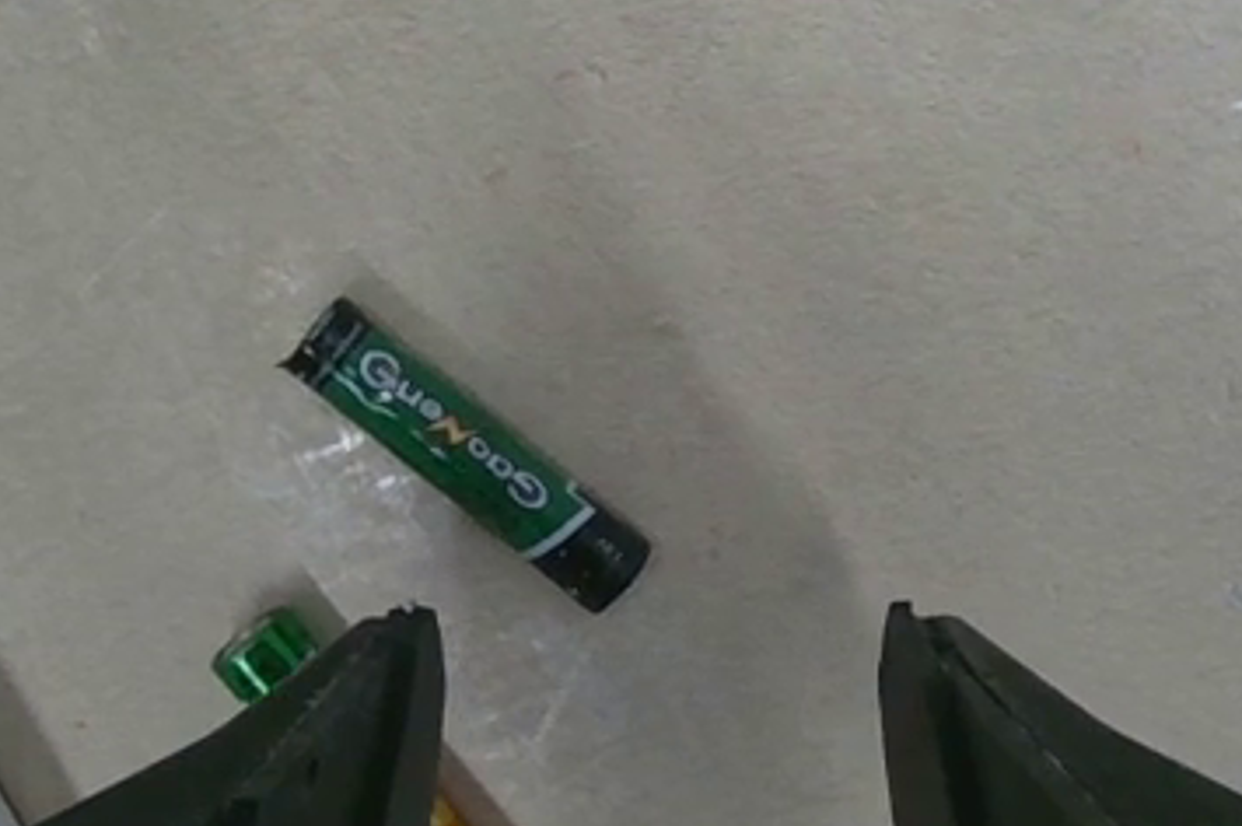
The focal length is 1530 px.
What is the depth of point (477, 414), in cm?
15.9
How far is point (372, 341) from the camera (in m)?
0.156
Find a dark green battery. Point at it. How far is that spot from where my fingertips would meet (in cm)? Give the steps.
Where the fingertips would meet: pixel (662, 602), depth ~ 14.8 cm
Dark green battery: pixel (362, 365), depth ~ 15.5 cm
Forward = object depth - fingertip depth = 15.5 - 14.8 = 0.7 cm
Right of the fingertips ~ -3.1 cm
Down from the fingertips ~ -2.3 cm
Distance = sqrt(forward**2 + right**2 + down**2) = sqrt(0.7**2 + (-3.1)**2 + (-2.3)**2) = 3.9 cm
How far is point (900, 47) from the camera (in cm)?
15.4
